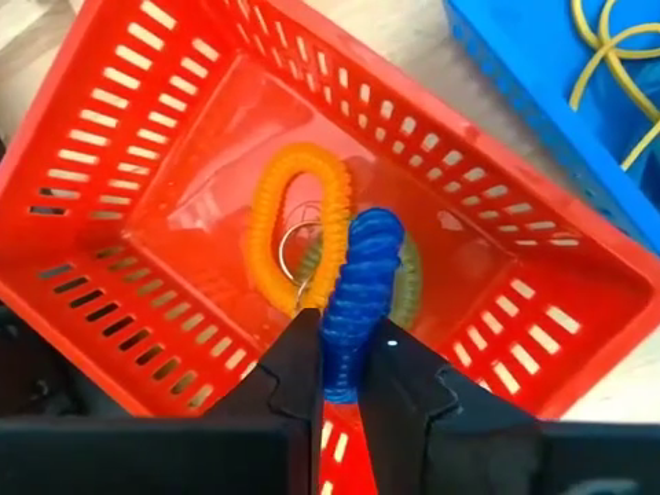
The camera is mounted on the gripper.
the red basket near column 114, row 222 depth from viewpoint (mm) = 167
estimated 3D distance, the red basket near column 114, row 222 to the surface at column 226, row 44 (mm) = 78
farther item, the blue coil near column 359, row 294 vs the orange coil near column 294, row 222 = orange coil
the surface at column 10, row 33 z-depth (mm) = 173
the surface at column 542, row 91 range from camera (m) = 0.10
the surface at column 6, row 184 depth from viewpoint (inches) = 5
